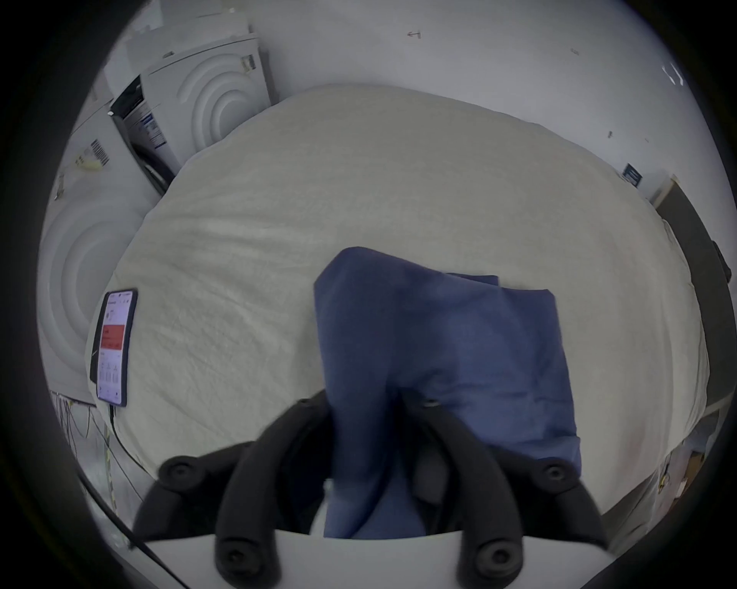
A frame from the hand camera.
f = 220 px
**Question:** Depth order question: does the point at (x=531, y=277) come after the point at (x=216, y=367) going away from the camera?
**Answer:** Yes

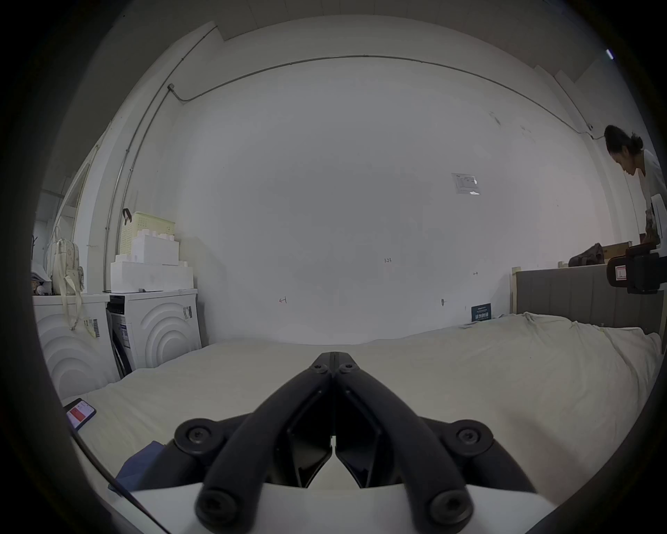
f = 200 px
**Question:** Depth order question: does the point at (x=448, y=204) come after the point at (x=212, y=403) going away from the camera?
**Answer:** Yes

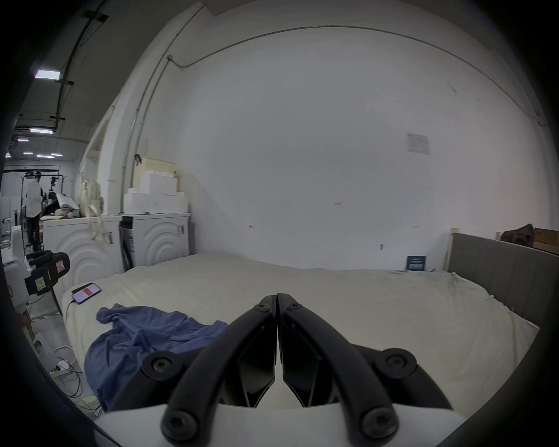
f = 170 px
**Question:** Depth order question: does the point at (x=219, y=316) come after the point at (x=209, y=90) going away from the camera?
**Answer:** No

